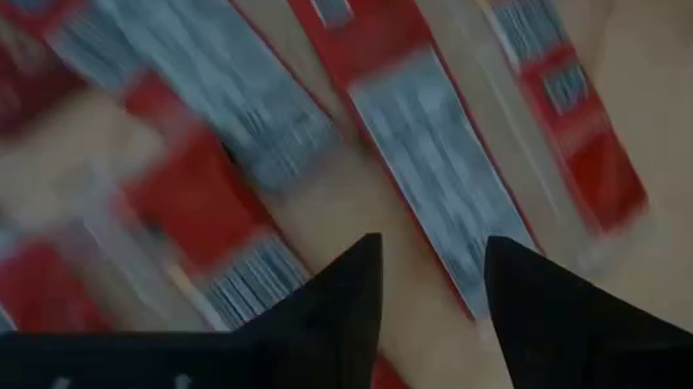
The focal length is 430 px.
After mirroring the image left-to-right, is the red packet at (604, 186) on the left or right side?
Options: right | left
left
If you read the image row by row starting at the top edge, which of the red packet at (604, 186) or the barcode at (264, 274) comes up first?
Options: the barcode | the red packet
the red packet
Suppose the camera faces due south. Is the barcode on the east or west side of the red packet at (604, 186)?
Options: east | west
east
